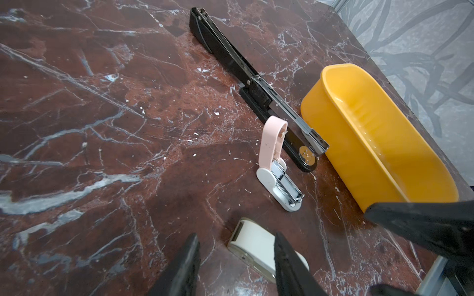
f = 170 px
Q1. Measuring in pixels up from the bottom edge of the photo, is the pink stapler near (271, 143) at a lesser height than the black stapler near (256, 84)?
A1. yes

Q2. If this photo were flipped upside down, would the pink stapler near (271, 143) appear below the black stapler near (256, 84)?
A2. no

